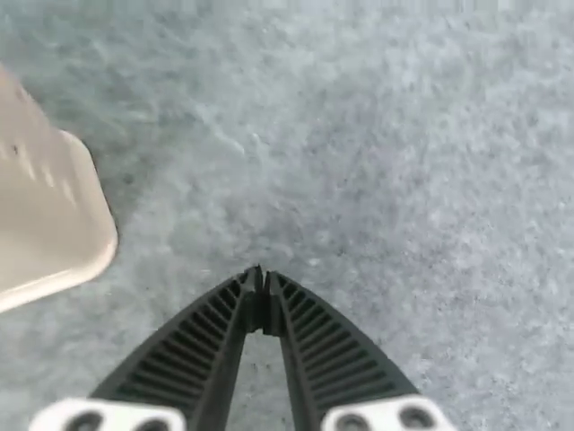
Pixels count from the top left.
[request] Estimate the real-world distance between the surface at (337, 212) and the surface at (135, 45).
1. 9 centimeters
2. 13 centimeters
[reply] 2
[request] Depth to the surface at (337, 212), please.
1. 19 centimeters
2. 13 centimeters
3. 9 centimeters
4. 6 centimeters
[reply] 1
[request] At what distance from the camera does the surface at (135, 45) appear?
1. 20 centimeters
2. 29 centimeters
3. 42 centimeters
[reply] 1
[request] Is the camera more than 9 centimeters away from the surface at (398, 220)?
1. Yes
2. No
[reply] 1
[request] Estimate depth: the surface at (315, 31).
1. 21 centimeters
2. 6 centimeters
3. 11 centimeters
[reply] 1
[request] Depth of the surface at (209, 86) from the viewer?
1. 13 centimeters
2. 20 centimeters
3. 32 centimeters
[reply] 2
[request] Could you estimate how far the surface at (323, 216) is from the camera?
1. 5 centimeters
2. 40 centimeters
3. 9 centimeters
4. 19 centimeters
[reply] 4
